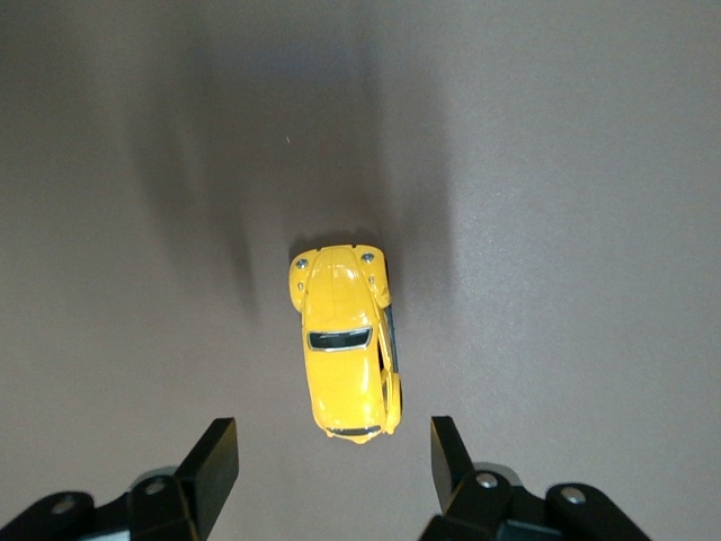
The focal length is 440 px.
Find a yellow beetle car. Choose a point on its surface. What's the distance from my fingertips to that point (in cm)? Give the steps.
Where the fingertips would meet: at (334, 431), depth ≈ 16.4 cm
Yellow beetle car: at (339, 282), depth ≈ 19.4 cm
Forward = object depth − fingertip depth = 19.4 − 16.4 = 3.0 cm
Right of the fingertips ≈ 0.0 cm
Down from the fingertips ≈ -5.5 cm
Straight-line distance = √(forward² + right² + down²) = √(3.0² + 0.0² + (-5.5)²) = 6.3 cm
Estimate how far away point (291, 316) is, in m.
0.230
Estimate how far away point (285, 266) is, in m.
0.224
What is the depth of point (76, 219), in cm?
22.6
